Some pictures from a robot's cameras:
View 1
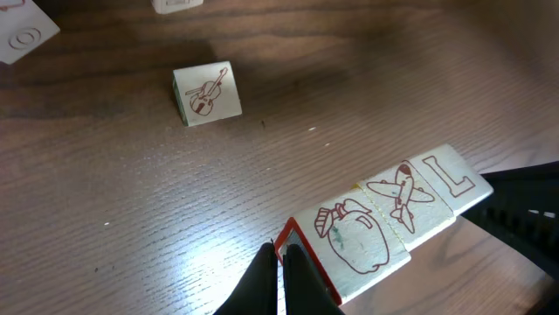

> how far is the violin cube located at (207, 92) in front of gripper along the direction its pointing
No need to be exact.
Approx. 80 mm.
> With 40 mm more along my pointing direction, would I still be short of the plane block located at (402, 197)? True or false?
false
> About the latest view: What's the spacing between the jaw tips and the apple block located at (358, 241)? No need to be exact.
27 mm.
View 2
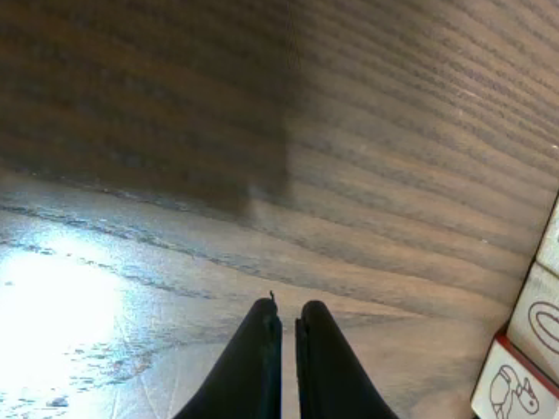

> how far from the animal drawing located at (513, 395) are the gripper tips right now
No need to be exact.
roughly 114 mm
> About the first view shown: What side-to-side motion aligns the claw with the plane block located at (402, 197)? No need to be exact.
For the plane block located at (402, 197): 46 mm to the right.
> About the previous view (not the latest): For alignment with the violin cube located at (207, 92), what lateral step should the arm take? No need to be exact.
Looks like 39 mm to the left.
